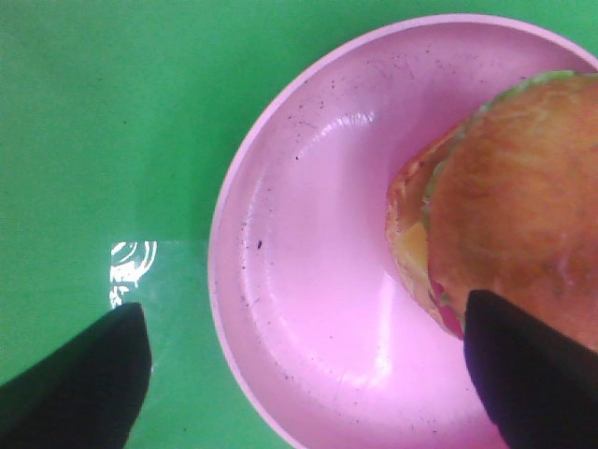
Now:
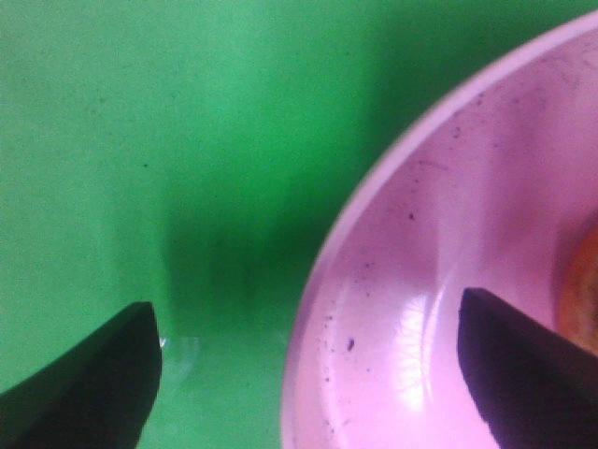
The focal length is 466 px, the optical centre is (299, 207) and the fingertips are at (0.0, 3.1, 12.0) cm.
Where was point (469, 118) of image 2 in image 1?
[328, 96]
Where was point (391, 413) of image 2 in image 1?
[287, 294]
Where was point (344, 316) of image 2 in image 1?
[254, 224]
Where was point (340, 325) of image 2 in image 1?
[252, 230]
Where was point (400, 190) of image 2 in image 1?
[288, 141]
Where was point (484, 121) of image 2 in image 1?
[338, 98]
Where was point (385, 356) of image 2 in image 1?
[284, 254]
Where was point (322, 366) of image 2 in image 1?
[240, 258]
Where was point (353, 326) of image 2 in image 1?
[261, 232]
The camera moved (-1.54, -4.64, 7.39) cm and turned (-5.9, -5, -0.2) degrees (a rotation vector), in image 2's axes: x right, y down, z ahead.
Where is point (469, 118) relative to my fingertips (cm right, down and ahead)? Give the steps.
In image 1: (328, 96)
Lens distortion: small
Corrected for the turn = (328, 96) rotated by (5.9, 5, 0.2) degrees = (371, 43)
Disparity in x = 371 - 469 = -98 px
Pixels from centre = 371 - 299 = 72 px
Depth = (focal length × move right - pixels from centre × move ahead) / disparity = (466 × (-1.54) - 72 × 7.39) / (-98) = (-717.64 - 532.08) / (-98) = -1249.72 / (-98) = 12.8 cm
Right of the camera = (x - centre x) × depth / focal length = (469 - 299) × 12.8 / 466 = 4.7 cm
Down from the camera = (y - centre y) × depth / focal length = (118 - 207) × 12.8 / 466 = -2.4 cm
From the fingertips = (right, down, depth) - fingertips = (4.7, -2.4, 12.8) - (0.0, 3.1, 12.0) = (4.7, -5.5, 0.8) cm
Would closing now pinch that exact spot? no
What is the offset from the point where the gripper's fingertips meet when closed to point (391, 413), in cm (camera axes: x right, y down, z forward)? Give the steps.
In image 1: (287, 294)
Lens distortion: small
Corrected for the turn = (287, 294) rotated by (5.9, 5, 0.2) degrees = (327, 245)
Disparity in y = 245 - 413 = -168 px
Pixels from centre = 245 - 207 = 38 px
Depth = (focal length × move down - pixels from centre × move ahead) / disparity = (466 × (-4.64) - 38 × 7.39) / (-168) = (-2162.24 - 280.82) / (-168) = -2443.06 / (-168) = 14.5 cm
Right of the camera = (x - centre x) × depth / focal length = (391 - 299) × 14.5 / 466 = 2.9 cm
Down from the camera = (y - centre y) × depth / focal length = (413 - 207) × 14.5 / 466 = 6.4 cm
From the fingertips = (right, down, depth) - fingertips = (2.9, 6.4, 14.5) - (0.0, 3.1, 12.0) = (2.9, 3.3, 2.5) cm
Would closing now pinch that exact spot? no
